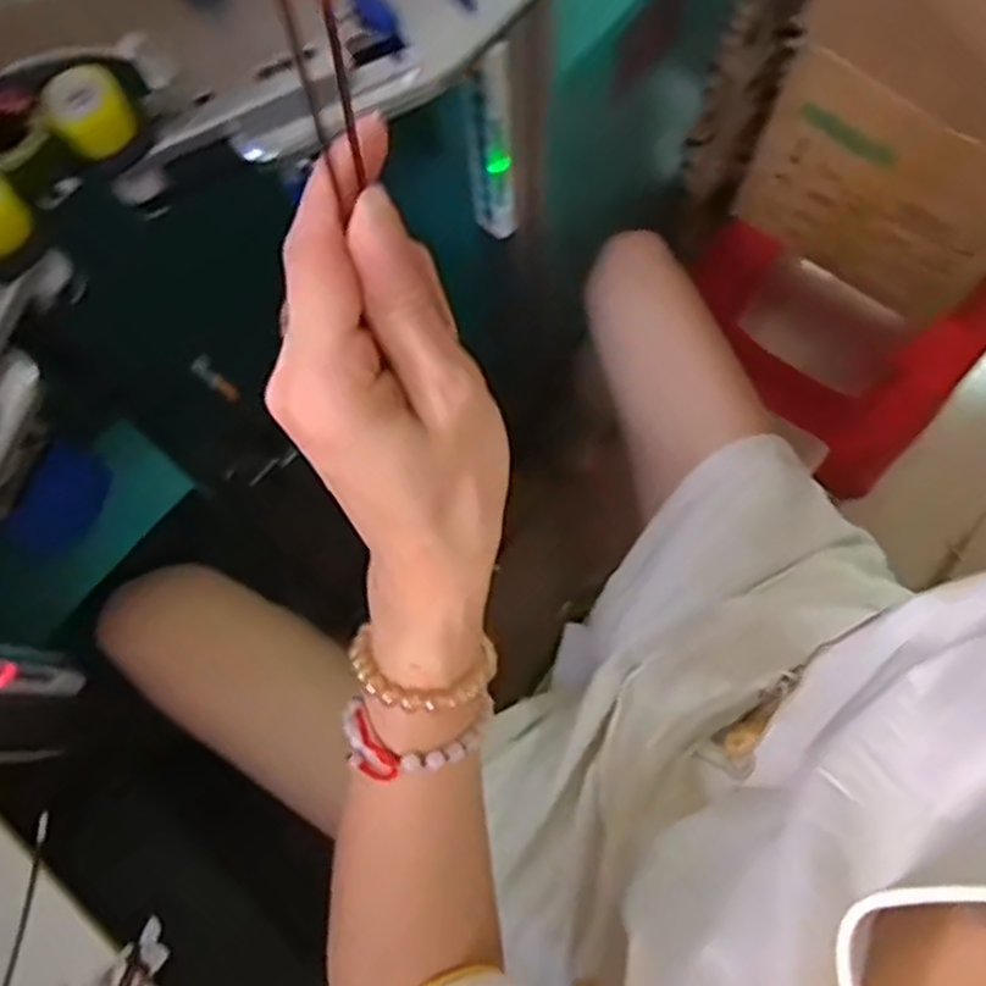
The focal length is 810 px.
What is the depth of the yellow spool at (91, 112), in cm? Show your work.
Endpoints: (62, 71), (118, 154)
True size ≈ 5.0 cm
Size in the image = √((118 − 62)² + (154 − 71)²) = 100 px
Depth = focal length × true size ÷ size in the image = 810 × 5.0 ÷ 100 = 40.5 cm
